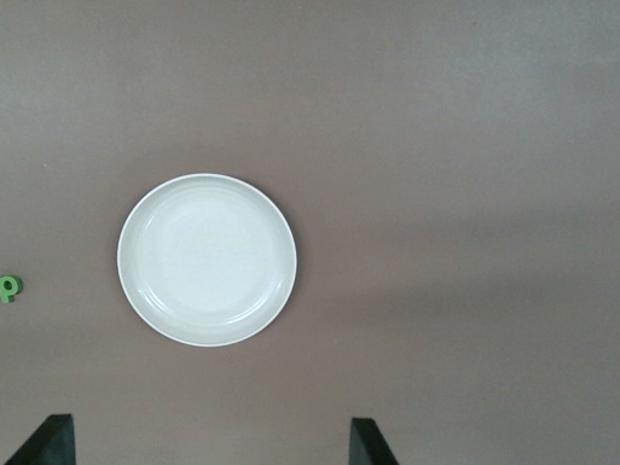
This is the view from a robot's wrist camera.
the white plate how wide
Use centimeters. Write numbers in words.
twenty centimetres

